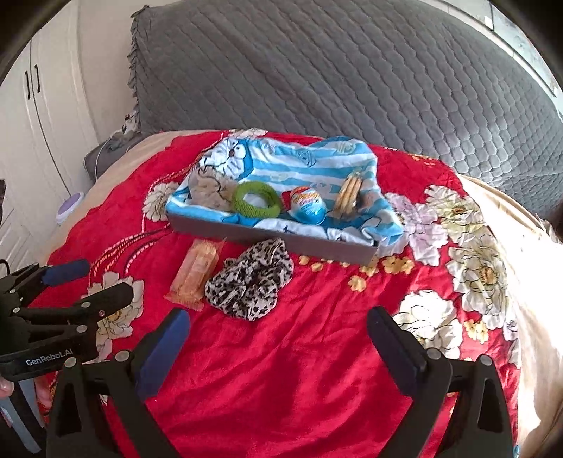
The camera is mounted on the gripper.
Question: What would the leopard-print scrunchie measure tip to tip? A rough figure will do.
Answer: ~10 cm

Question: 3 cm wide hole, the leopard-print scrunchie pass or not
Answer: no

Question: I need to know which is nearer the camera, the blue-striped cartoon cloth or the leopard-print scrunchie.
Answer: the leopard-print scrunchie

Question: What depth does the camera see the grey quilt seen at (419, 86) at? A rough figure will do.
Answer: ~39 cm

